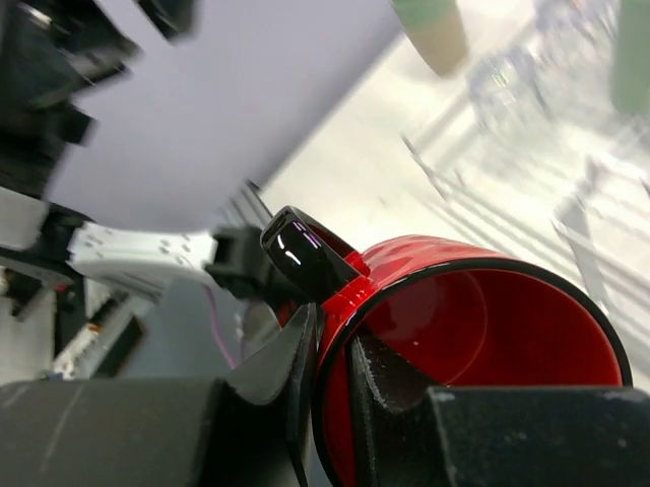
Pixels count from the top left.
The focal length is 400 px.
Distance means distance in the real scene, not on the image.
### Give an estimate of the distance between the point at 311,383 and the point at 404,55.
29.3 inches

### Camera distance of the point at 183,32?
9.5 inches

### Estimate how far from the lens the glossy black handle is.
4.4 inches

